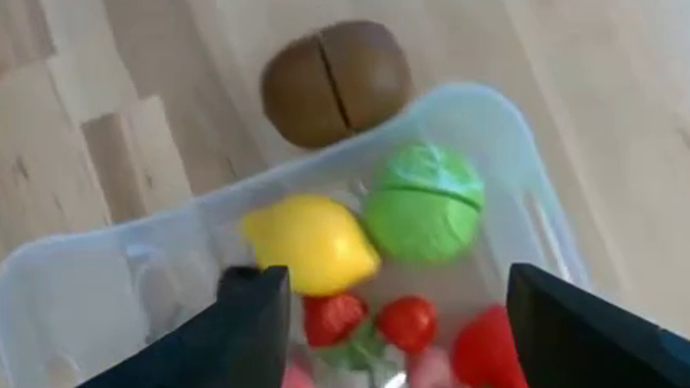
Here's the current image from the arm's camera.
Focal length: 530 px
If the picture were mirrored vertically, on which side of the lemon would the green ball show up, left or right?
right
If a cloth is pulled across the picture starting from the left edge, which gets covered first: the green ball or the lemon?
the lemon
